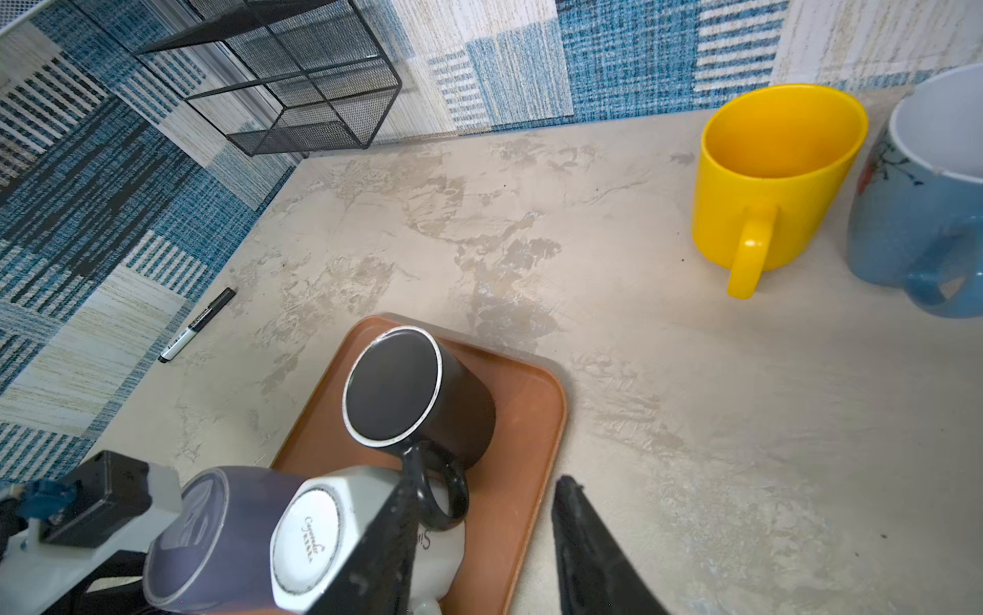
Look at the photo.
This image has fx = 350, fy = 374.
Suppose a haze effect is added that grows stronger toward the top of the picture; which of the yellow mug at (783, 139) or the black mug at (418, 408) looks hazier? the yellow mug
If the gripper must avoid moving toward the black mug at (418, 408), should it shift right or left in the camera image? right
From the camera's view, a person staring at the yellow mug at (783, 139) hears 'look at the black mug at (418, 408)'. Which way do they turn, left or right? left
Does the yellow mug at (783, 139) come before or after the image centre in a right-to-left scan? before
